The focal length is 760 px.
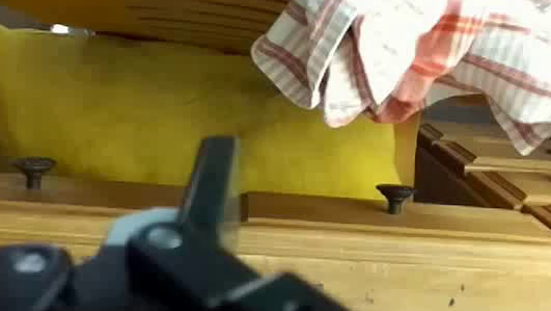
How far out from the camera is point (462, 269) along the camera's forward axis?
19.43 inches

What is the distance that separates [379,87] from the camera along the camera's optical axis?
38.1 centimetres

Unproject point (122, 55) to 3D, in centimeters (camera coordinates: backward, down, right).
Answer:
(-72.9, -9.6, -14.6)

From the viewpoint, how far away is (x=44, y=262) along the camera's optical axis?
0.11m

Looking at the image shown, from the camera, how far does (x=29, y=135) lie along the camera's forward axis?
70.2 cm

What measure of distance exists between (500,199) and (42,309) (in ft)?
2.18

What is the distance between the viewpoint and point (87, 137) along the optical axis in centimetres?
70.1

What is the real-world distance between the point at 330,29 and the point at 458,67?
95mm

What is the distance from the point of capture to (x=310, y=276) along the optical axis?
48.9 cm

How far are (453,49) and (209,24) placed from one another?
0.24 meters

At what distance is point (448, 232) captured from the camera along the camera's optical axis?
521 mm

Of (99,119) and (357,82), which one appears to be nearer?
(357,82)

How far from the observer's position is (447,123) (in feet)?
3.65

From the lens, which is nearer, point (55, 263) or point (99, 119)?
point (55, 263)

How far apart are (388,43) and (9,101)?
446mm

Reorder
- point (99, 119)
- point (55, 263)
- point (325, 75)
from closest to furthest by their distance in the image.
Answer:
point (55, 263) < point (325, 75) < point (99, 119)

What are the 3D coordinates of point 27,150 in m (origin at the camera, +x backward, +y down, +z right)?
(-0.704, -0.006, -0.226)

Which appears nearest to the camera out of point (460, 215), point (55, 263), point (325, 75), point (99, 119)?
point (55, 263)

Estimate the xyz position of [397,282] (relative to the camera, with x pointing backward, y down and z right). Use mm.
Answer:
(-493, 80, 78)

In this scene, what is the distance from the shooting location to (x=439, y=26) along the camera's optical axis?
15.76 inches

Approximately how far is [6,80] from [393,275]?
41.5 cm

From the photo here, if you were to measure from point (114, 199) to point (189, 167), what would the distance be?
189 mm
